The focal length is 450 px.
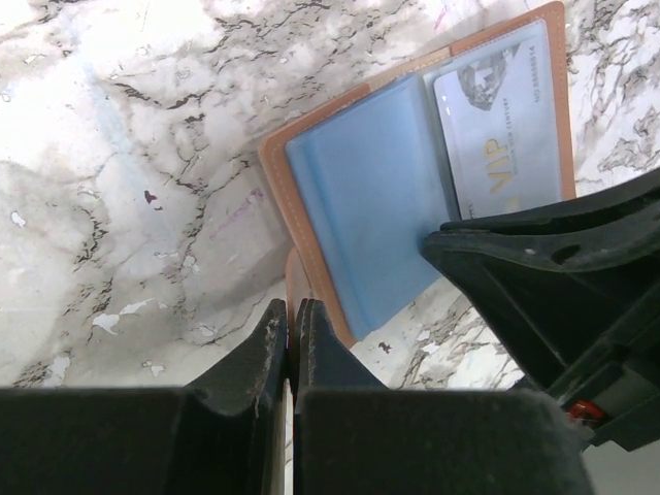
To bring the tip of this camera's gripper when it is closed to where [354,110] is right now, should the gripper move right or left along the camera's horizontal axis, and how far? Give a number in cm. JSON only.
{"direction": "right", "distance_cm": 2.0}

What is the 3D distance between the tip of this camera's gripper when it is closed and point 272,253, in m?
0.039

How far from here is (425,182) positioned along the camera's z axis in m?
0.198

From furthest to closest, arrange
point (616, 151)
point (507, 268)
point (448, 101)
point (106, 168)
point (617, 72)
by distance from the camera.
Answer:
1. point (616, 151)
2. point (617, 72)
3. point (448, 101)
4. point (507, 268)
5. point (106, 168)

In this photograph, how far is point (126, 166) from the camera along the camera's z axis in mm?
145

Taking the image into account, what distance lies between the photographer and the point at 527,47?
198mm

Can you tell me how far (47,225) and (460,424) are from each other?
0.476ft

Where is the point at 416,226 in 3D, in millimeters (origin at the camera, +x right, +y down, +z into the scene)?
(39, -9, 202)

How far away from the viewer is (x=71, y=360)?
151 mm

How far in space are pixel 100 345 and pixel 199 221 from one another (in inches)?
2.21

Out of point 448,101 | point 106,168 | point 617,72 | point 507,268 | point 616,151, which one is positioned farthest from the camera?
point 616,151

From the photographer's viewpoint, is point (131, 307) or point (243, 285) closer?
point (131, 307)

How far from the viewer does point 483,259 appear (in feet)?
0.577

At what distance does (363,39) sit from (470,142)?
0.066m

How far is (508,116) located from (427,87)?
4.7 centimetres

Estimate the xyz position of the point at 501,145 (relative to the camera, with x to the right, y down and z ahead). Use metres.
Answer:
(0.080, -0.047, 0.210)

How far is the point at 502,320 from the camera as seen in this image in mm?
185

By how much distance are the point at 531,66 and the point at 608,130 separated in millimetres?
116

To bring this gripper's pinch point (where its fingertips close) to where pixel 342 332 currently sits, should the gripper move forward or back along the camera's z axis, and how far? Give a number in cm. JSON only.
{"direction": "forward", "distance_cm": 4.7}

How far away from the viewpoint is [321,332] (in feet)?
0.360

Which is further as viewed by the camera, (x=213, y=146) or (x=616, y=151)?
(x=616, y=151)

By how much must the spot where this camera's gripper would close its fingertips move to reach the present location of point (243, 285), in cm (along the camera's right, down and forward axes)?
(-2.4, -0.6, 2.9)

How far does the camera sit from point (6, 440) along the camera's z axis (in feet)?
0.100

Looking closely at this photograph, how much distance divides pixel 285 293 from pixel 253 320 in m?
0.017

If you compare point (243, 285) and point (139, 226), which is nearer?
point (139, 226)

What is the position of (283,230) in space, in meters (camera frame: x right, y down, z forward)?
(-0.019, -0.007, 0.181)

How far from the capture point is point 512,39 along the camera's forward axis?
195 mm
